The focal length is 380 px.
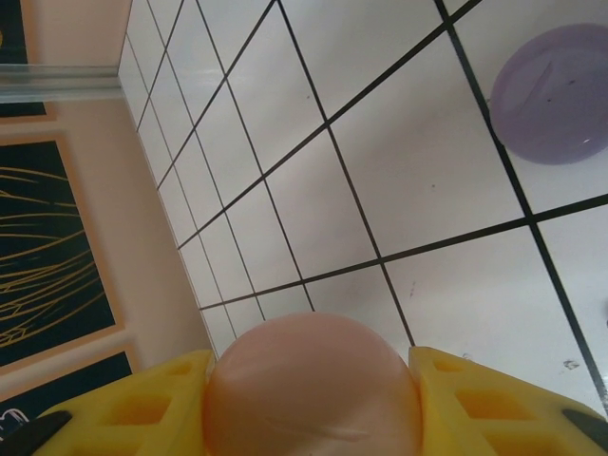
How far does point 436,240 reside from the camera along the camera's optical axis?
213mm

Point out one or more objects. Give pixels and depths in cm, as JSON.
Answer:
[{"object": "round pink charging case", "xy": [312, 389], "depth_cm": 7.7}, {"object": "lilac case", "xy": [560, 95], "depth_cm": 13.2}]

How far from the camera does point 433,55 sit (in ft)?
0.61

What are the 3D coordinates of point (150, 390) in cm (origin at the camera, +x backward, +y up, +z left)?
(-7.2, -3.1, 2.9)

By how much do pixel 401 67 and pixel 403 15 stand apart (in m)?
0.03

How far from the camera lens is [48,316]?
21.11 inches

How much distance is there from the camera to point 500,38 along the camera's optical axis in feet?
0.53

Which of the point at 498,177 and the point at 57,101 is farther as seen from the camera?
the point at 57,101

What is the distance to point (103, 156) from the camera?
62.4 centimetres

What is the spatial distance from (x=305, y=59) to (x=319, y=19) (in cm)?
2.7

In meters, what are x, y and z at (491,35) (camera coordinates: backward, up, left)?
(-0.163, 0.086, -0.083)

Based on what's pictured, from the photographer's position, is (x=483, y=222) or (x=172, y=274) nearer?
(x=483, y=222)

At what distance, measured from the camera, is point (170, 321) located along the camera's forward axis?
61.3cm

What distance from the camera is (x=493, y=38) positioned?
0.535ft

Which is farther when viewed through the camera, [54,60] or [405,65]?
[54,60]

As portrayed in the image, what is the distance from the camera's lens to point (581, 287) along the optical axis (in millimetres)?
161

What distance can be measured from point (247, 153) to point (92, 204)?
38.1 centimetres

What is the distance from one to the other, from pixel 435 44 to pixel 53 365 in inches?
23.99
